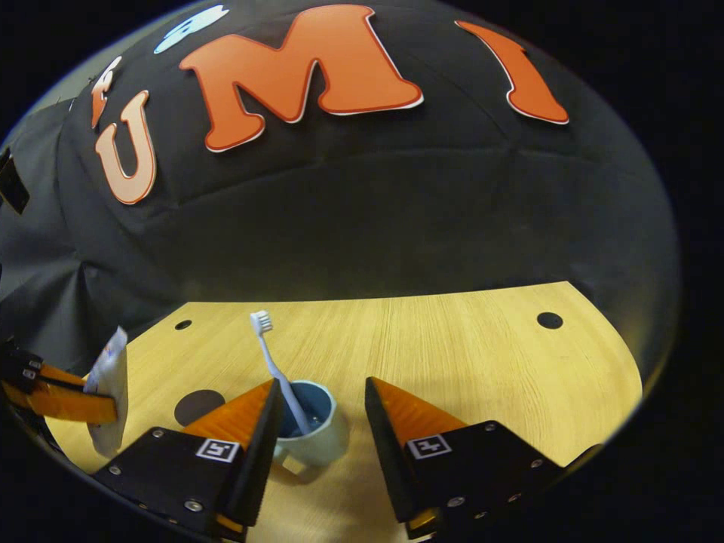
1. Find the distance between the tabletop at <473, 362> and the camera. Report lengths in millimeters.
311 mm.
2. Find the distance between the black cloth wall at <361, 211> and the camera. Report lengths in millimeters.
400 mm.
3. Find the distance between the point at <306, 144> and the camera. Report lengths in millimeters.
347 mm.
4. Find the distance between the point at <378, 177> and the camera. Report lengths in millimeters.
368 mm.
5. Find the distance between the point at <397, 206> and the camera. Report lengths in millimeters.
389 mm.
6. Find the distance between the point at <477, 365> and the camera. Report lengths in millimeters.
304 mm.
